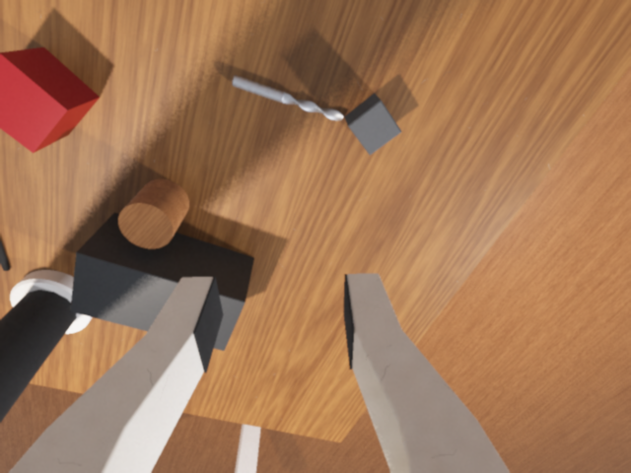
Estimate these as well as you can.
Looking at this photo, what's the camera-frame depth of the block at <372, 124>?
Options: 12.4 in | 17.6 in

12.4 in

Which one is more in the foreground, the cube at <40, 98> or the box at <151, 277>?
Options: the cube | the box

the cube

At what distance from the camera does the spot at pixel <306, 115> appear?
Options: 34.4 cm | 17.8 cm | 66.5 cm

34.4 cm

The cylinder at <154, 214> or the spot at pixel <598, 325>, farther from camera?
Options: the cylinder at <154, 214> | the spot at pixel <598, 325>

the spot at pixel <598, 325>

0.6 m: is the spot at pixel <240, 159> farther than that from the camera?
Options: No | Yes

No

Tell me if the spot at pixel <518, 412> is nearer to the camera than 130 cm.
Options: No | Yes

No

